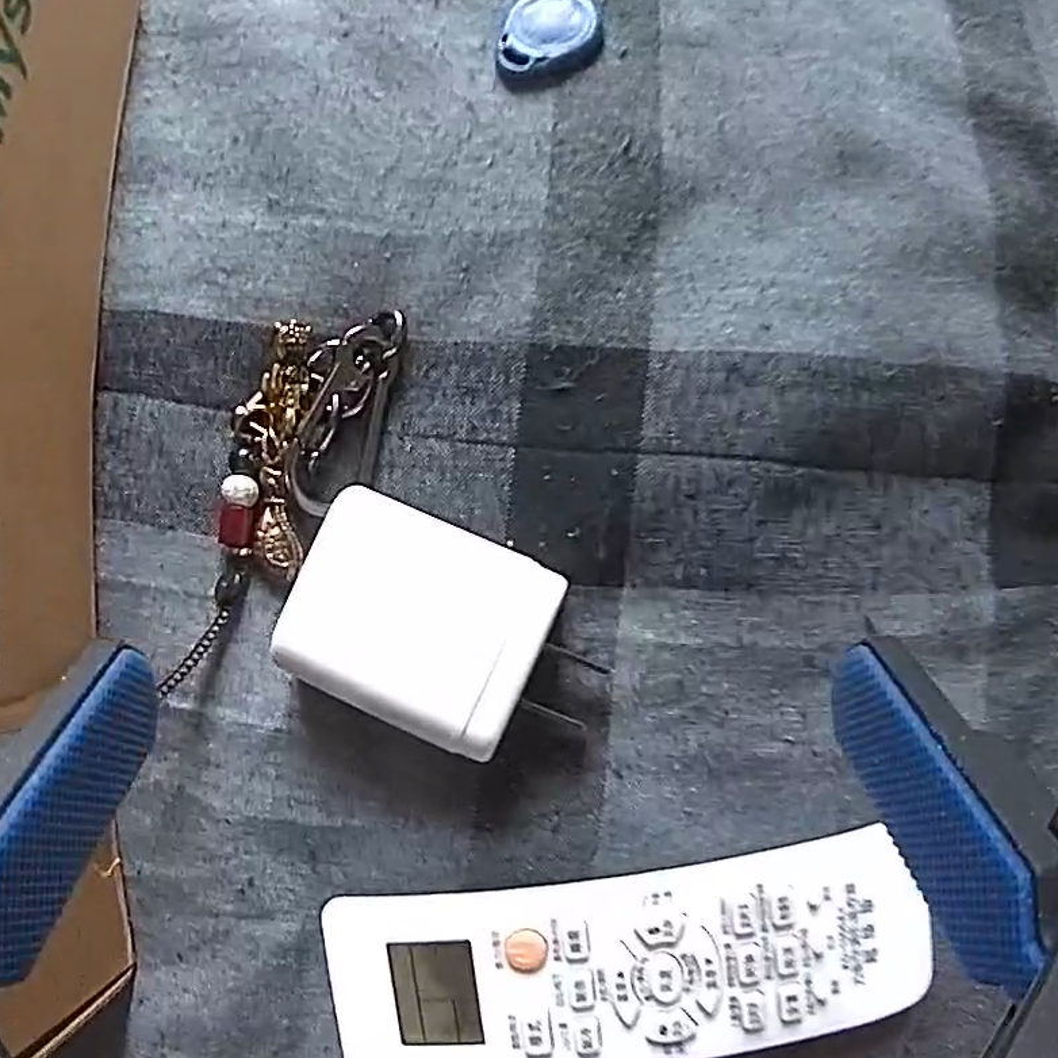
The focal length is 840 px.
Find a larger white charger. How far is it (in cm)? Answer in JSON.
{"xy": [421, 618], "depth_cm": 15.8}
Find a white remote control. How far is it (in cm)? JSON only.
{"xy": [627, 955], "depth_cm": 14.5}
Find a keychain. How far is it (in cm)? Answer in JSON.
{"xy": [301, 428], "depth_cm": 18.6}
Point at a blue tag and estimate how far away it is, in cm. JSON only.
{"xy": [549, 37], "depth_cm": 20.5}
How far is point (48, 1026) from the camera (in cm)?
12.3
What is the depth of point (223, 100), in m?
0.210
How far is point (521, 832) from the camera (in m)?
0.164
